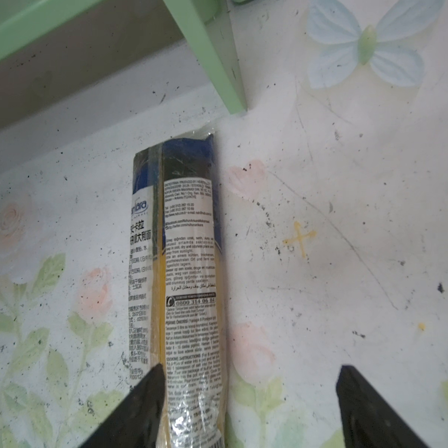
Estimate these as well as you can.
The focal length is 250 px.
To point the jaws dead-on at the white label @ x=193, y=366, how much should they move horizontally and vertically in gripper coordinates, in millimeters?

41mm left, then 60mm down

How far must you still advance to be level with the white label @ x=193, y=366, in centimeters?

5.0cm

